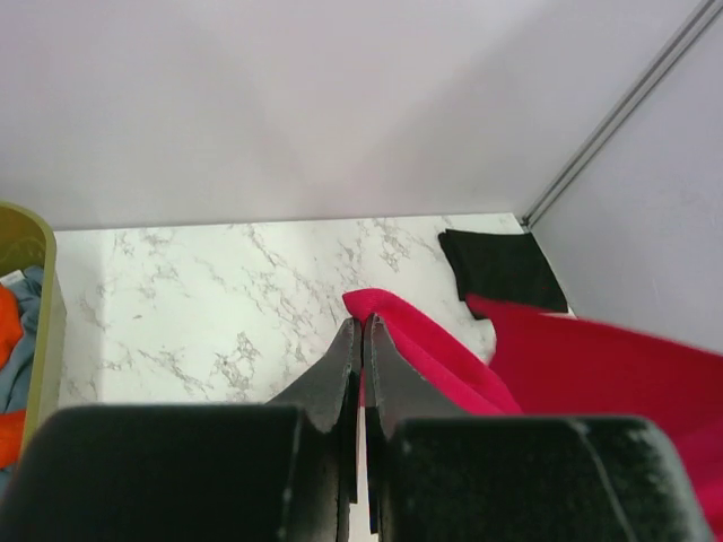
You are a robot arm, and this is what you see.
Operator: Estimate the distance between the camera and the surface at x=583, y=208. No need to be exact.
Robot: 38 in
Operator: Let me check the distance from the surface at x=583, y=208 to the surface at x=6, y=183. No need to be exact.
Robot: 41 in
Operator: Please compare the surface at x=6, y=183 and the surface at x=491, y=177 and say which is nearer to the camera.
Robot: the surface at x=6, y=183
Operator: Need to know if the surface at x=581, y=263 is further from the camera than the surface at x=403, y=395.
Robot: yes
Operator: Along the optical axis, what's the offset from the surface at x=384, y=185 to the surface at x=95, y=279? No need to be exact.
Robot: -7 in
